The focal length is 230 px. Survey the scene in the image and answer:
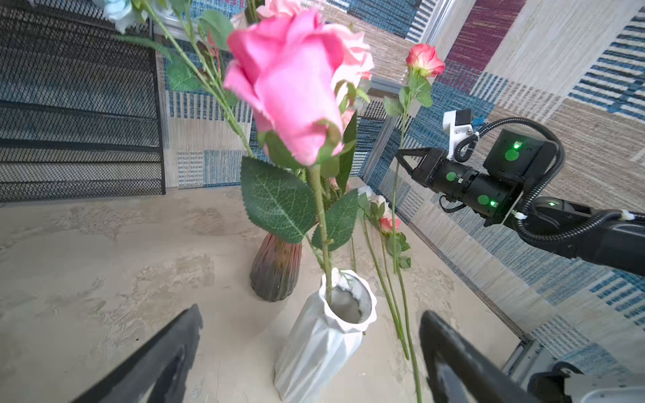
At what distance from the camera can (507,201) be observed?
1.120 ft

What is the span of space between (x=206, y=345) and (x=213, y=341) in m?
0.011

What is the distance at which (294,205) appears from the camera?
16.2cm

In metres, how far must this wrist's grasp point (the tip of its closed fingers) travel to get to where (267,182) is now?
0.086

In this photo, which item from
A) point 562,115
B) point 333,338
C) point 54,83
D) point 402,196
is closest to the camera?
point 333,338

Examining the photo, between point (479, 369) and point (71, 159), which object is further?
point (71, 159)

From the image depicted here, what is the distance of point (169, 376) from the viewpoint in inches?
2.91

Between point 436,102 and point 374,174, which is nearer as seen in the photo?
point 436,102

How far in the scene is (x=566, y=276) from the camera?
1.812ft

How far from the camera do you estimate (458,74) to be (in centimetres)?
71.0

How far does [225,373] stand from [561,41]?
95.2cm

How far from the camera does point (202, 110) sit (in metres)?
0.588

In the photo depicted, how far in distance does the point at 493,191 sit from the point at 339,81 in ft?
1.201

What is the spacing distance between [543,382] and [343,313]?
36.7 centimetres

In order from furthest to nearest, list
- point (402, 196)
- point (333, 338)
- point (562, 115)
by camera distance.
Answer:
point (402, 196)
point (562, 115)
point (333, 338)

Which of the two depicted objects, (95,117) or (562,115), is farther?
(562,115)

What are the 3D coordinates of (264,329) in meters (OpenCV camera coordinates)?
(-0.086, 0.242, 0.434)

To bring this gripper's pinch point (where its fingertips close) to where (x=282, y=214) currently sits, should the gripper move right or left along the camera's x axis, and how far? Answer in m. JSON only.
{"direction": "left", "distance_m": 0.019}

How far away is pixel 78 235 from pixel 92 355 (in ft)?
0.810

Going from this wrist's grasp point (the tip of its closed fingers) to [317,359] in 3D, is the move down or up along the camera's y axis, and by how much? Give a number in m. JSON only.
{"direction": "down", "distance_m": 0.133}

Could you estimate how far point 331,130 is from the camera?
0.098 metres

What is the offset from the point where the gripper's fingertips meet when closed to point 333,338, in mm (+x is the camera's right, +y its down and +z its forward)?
(27, 96, 153)

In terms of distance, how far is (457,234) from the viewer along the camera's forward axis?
29.78 inches

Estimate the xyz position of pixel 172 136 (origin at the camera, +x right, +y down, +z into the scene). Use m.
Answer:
(-0.358, -0.142, 0.590)

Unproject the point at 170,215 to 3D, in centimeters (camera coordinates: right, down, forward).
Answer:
(-35.2, 4.8, 57.2)

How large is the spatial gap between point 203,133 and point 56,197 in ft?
1.135

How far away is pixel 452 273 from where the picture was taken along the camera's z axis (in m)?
0.719
